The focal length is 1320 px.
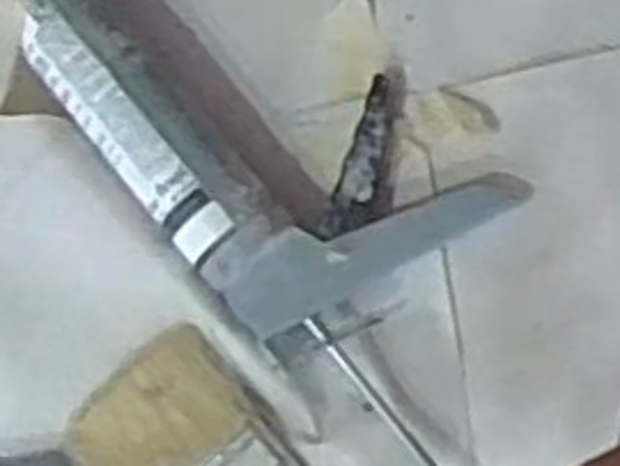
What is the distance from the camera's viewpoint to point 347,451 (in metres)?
0.684

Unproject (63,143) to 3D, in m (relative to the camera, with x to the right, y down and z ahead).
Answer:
(-0.127, -0.047, 0.691)

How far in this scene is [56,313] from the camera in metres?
0.724

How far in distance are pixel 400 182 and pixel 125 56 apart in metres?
0.157

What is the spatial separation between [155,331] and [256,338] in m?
0.062

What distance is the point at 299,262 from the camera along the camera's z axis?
66.8cm

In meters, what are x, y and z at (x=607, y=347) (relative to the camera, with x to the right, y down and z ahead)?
(0.157, 0.060, 0.692)

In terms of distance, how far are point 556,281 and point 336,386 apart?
0.426 ft

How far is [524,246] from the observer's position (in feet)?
2.293

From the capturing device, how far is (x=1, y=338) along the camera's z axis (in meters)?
0.735

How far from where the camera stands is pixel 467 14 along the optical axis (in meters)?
0.706

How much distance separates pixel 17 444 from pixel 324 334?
0.601 ft

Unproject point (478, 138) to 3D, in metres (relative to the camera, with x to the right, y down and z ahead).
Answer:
(0.090, -0.050, 0.701)

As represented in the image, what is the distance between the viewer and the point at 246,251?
0.661 m

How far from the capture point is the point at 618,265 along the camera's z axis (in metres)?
0.696

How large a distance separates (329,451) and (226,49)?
0.218m

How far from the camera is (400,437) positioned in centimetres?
68.0

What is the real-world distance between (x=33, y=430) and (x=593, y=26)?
372mm
